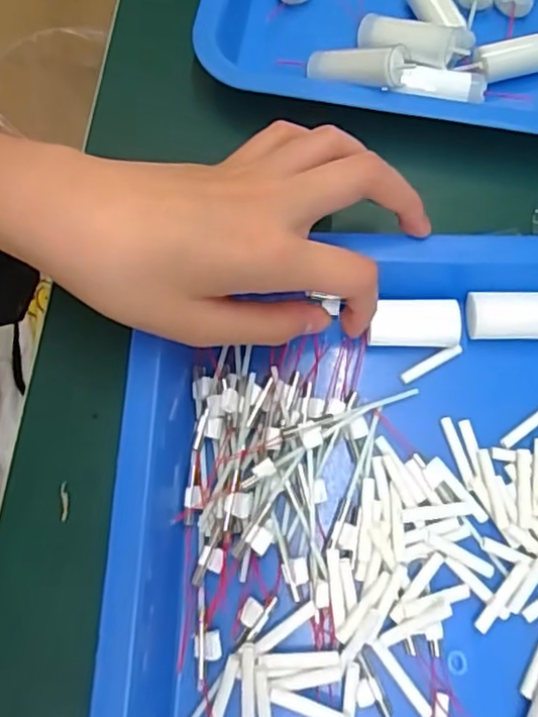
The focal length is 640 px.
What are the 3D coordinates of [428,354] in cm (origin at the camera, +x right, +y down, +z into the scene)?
(7.3, -0.4, 29.4)

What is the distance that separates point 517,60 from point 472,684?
28.4 centimetres

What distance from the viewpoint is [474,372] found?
0.293 meters

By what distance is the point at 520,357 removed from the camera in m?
0.293

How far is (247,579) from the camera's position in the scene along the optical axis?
278 mm

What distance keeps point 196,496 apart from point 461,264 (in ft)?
0.492

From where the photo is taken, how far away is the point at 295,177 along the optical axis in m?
0.243

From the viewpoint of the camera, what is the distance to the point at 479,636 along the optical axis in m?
0.276

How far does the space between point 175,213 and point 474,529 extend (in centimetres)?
17.6

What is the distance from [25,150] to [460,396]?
21.1 cm

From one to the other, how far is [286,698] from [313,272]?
156 mm

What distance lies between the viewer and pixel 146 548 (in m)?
0.283

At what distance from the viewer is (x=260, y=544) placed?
0.270 m

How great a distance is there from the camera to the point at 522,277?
0.931 ft

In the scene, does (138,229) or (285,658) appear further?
(285,658)

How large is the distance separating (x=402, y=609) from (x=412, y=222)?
151 millimetres

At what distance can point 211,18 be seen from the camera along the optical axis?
0.311 meters

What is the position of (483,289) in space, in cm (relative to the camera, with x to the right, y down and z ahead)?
(9.7, -3.3, 28.7)

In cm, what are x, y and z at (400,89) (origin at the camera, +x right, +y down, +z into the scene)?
(6.5, -13.3, 29.5)

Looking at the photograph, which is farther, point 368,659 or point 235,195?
point 368,659

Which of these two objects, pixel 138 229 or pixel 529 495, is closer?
pixel 138 229
